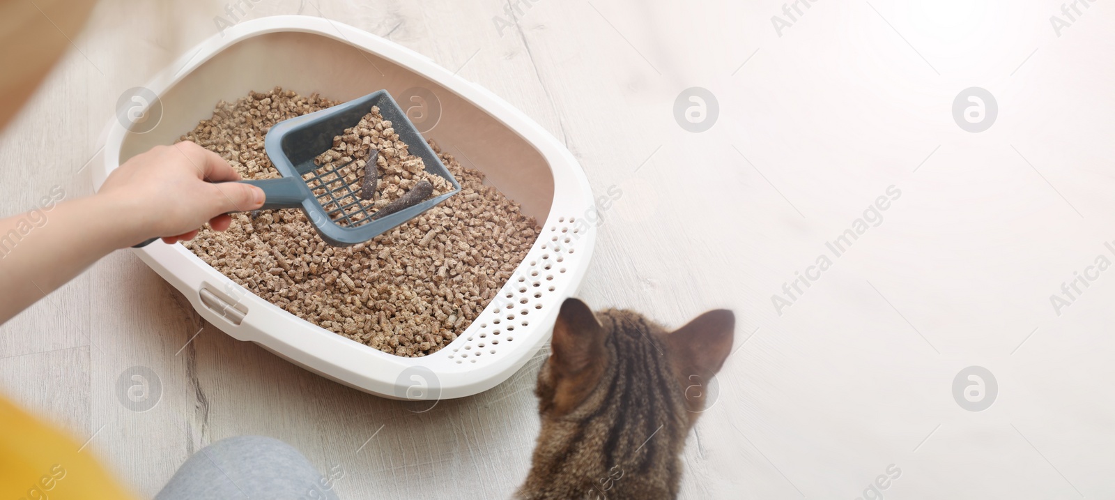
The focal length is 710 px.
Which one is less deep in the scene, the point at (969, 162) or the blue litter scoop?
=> The blue litter scoop.
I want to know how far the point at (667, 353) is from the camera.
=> Roughly 413 mm.
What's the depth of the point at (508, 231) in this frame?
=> Roughly 644 mm.
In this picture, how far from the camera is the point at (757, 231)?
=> Roughly 679 mm.
